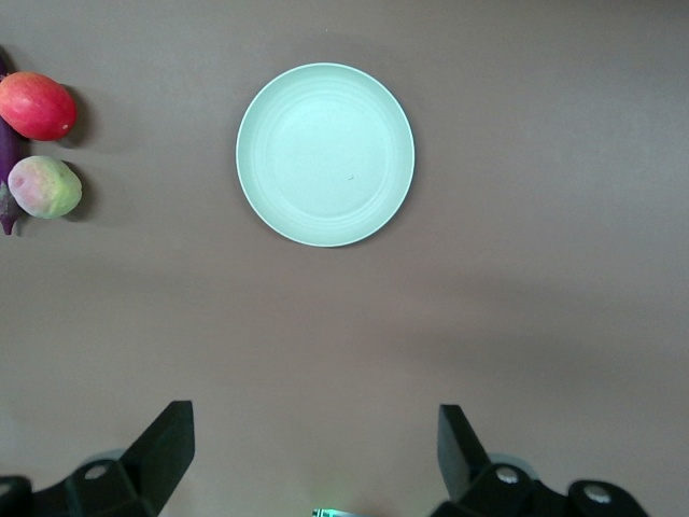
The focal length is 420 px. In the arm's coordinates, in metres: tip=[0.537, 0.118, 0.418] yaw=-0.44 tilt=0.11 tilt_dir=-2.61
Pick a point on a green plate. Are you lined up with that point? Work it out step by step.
Green plate: pixel (326, 142)
Where the gripper would land: (354, 243)
Error right in the picture: about -0.035 m
Error up in the picture: about 0.131 m
Picture right, in the arm's axes = (cos(yaw), sin(yaw)) = (cos(-0.44), sin(-0.44)) = (0.905, -0.426)
Picture up, in the arm's axes = (-sin(yaw), cos(yaw)) = (0.426, 0.905)
Move = error right * picture right + error up * picture up = -0.035 * (0.905, -0.426) + 0.131 * (0.426, 0.905) = (0.024, 0.133) m
Goal = tip + move = (0.537, 0.118) + (0.024, 0.133) = (0.561, 0.251) m
Length of the move = sqrt(0.024^2 + 0.133^2) = 0.135 m
Lined up (within 0.02 m)? 0.135 >= 0.02, so no
